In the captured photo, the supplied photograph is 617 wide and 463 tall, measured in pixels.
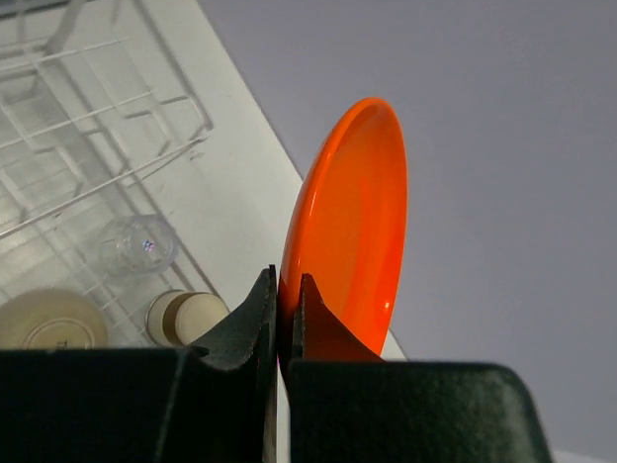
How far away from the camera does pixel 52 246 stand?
46.2 centimetres

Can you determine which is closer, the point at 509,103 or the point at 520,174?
the point at 509,103

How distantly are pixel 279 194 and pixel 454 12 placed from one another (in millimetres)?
403

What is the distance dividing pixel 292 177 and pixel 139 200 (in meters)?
0.303

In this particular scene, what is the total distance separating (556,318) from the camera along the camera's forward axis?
0.615m

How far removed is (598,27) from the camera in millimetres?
387

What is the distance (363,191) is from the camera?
210 millimetres

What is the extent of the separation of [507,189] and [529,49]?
0.599ft

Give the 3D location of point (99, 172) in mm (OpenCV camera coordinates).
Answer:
(-279, -79, 513)

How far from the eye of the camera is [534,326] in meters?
0.649

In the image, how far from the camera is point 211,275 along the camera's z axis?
1.992 feet

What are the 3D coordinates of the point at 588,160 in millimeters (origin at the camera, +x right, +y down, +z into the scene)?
(337, -85, 461)

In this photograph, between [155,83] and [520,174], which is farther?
[155,83]

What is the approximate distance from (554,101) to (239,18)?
0.472 meters

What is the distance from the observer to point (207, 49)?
0.661 metres

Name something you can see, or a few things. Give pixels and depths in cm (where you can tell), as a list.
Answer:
- plate [353,231]: 21.6 cm
- wires [90,113]

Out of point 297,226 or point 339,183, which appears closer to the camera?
point 297,226

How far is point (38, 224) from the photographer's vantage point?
0.456 m
